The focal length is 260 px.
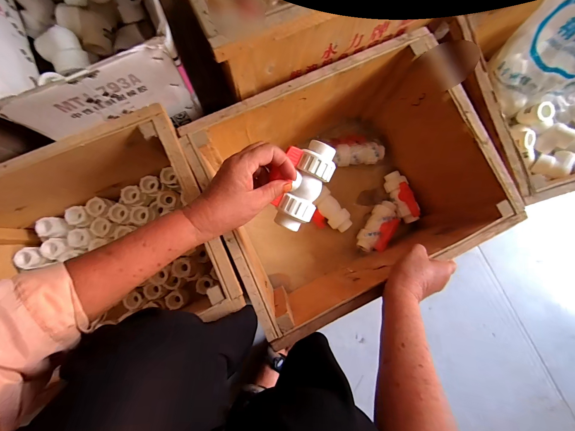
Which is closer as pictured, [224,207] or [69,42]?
[224,207]

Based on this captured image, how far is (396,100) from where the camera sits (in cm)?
53.5

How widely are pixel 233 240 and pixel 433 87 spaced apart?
1.365 ft

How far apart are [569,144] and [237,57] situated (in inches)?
27.46

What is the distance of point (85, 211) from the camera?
0.52 metres

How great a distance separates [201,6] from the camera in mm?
292

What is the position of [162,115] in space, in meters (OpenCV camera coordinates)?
(-0.179, -0.143, 0.379)

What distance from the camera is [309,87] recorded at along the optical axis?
0.42 meters

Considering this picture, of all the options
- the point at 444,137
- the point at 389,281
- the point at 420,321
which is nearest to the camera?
the point at 420,321

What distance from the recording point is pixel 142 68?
31.4 centimetres

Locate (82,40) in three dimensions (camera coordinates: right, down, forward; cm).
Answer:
(-30.1, -25.6, 38.6)

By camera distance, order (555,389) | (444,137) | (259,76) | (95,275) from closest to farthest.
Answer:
1. (95,275)
2. (259,76)
3. (444,137)
4. (555,389)

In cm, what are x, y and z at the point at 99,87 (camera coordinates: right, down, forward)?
(-22.1, -15.0, 31.0)

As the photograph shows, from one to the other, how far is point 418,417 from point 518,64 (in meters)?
0.64

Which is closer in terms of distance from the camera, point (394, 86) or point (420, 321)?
point (420, 321)

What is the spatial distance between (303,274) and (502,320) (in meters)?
0.51

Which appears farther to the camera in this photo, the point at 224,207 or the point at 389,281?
the point at 389,281

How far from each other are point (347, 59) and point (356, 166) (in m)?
0.28

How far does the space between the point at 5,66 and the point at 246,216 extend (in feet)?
1.20

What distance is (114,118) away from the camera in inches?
14.58

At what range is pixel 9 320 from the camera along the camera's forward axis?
196 millimetres

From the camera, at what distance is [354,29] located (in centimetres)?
38.4

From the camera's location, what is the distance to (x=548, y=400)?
0.64m
